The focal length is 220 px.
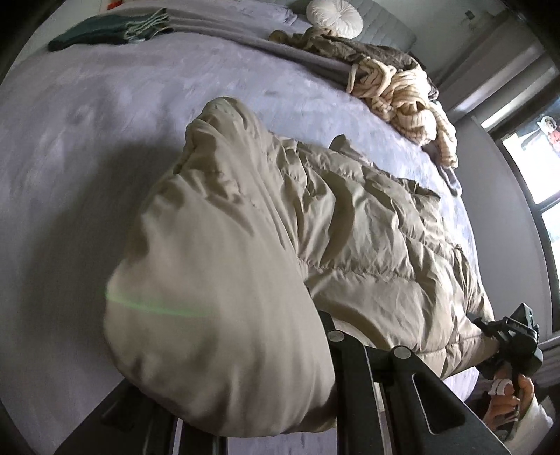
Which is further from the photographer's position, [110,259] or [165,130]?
[165,130]

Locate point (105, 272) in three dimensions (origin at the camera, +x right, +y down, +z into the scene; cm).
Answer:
(-15.3, 3.1, 13.9)

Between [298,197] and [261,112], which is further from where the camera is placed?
[261,112]

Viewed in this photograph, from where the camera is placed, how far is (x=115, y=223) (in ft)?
0.52

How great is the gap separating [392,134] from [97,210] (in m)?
0.71

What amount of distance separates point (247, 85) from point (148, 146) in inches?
8.94

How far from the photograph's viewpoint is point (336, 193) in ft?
0.69

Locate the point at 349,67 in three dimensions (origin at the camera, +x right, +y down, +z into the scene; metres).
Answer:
(0.199, -0.483, 0.443)

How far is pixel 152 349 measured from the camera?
44 mm

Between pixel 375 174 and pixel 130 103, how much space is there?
35.5cm

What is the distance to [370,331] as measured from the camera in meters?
0.15

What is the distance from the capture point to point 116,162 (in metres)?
0.17

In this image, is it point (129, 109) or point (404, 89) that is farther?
point (404, 89)

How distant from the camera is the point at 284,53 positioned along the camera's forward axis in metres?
0.44

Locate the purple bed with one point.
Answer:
(105,115)

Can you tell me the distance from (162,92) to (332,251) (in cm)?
32.2

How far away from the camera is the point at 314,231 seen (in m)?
0.18

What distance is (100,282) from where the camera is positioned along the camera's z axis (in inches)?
5.27
